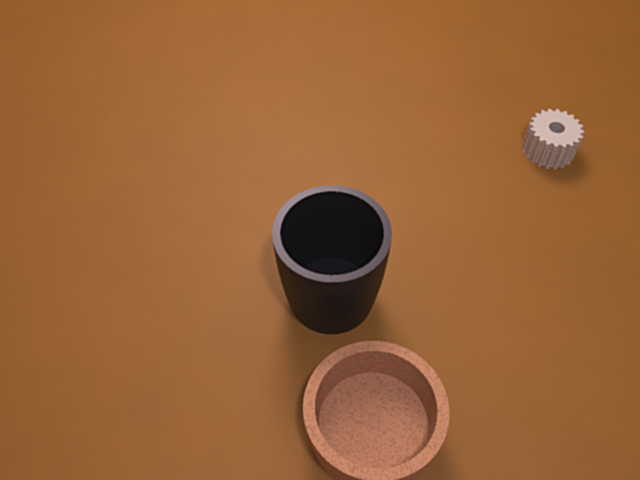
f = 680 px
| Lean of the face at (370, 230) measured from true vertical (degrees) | 3 |
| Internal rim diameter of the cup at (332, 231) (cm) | 4.4 |
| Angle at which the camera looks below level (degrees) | 55 |
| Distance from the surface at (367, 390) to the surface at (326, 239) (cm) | 7.5 |
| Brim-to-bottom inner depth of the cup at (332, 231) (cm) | 4.8 |
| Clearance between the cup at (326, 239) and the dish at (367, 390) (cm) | 1.5 |
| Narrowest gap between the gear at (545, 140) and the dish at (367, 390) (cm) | 15.1 |
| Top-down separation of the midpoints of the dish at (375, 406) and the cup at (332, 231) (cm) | 6.8 |
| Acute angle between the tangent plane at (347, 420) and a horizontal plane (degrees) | 0 |
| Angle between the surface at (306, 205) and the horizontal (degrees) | 89 |
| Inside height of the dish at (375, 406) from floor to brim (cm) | 1.9 |
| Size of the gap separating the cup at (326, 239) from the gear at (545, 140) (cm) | 12.0 |
